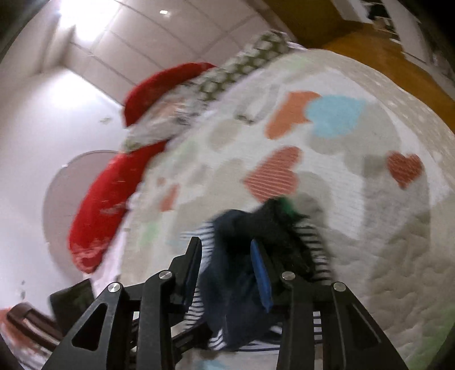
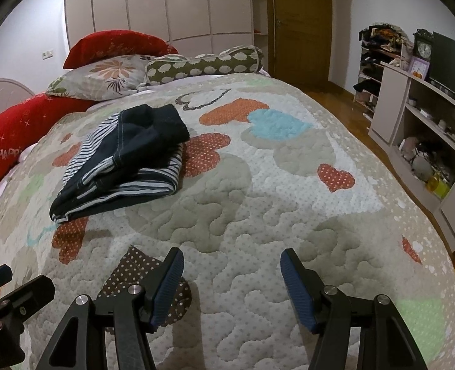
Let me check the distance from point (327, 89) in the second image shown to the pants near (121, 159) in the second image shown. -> Around 3029 mm.
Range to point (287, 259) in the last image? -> That's 101 mm.
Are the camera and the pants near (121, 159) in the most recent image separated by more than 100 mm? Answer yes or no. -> Yes.
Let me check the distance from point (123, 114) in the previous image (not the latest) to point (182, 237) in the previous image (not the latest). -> Looks like 729 mm.
